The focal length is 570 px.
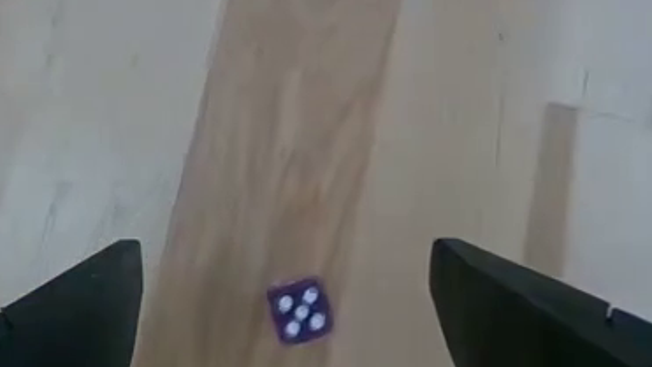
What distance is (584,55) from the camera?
163 millimetres

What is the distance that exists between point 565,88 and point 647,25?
0.03 metres

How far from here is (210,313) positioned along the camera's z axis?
14.1 cm

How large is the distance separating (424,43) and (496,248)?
0.06 m

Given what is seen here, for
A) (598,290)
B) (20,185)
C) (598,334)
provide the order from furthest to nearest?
(598,290)
(20,185)
(598,334)

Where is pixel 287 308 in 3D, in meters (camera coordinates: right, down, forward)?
(-0.010, 0.031, 0.142)

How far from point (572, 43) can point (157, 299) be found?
13.0cm

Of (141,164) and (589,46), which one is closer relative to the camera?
(141,164)

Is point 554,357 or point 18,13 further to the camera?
point 18,13

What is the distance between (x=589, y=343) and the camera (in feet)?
0.24

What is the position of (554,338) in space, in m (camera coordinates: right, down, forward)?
(0.029, 0.020, 0.078)

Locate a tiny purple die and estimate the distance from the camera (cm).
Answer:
[296, 313], 14.3 cm

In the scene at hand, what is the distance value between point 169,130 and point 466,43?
0.272 ft

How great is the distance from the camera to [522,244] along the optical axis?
0.15 meters

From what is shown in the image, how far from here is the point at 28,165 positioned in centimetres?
13.7

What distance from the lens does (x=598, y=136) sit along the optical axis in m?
0.16

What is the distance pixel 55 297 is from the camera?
0.242 ft

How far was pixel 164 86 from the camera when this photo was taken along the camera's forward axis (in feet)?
0.47
